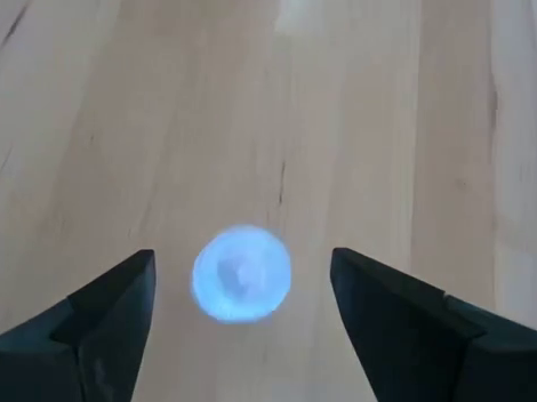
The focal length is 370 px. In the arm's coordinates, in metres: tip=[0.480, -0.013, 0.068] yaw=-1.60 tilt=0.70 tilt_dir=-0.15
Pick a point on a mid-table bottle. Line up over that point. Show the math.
Mid-table bottle: pixel (241, 274)
Where the gripper would land: (247, 266)
Gap right in the picture ≈ -0.002 m
Gap up in the picture ≈ -0.003 m
Picture right, in the arm's axes = (cos(yaw), sin(yaw)) = (cos(-1.60), sin(-1.60)) = (-0.029, -1.000)
Picture up, in the arm's axes = (-sin(yaw), cos(yaw)) = (1.000, -0.029)
Move = gap right * picture right + gap up * picture up = -0.002 * (-0.029, -1.000) + (-0.003) * (1.000, -0.029) = (-0.003, 0.002) m
Target = tip + move = (0.480, -0.013) + (-0.003, 0.002) = (0.477, -0.011) m
Length of the move = sqrt((-0.003)^2 + 0.002^2) = 0.004 m
Lined up already (within 0.02 m)? 0.004 < 0.02, so yes
